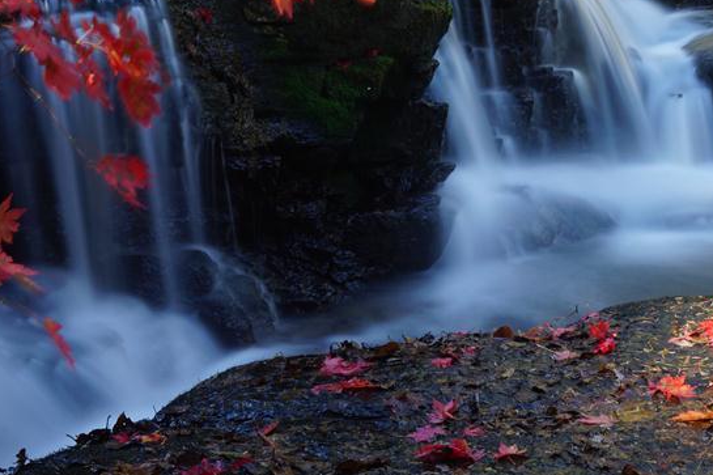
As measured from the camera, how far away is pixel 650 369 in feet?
12.7

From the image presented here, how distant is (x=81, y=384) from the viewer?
16.1 feet

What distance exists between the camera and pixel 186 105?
632cm

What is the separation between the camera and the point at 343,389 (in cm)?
372

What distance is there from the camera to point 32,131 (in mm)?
5919

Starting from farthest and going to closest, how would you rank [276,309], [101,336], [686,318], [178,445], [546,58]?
[546,58] → [276,309] → [101,336] → [686,318] → [178,445]

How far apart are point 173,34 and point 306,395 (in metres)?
3.85

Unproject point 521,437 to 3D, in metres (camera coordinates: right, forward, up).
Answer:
(0.65, 3.22, -0.80)

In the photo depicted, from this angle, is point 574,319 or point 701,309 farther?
point 574,319

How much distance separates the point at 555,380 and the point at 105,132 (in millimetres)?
4029

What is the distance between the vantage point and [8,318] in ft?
17.2

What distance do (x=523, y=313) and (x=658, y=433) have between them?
11.4ft

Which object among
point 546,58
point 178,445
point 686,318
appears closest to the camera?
point 178,445

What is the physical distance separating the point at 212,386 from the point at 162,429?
24.7 inches

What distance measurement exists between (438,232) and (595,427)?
443 cm

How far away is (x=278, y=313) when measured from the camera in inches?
257

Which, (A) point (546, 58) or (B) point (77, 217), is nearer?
(B) point (77, 217)

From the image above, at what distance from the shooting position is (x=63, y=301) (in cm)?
592

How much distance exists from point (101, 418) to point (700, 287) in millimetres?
5312

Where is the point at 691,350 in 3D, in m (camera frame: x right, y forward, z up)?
(1.64, 4.09, -0.56)

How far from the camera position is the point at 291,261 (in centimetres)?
689

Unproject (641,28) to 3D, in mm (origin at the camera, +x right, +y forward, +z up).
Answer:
(4620, 13697, 3413)
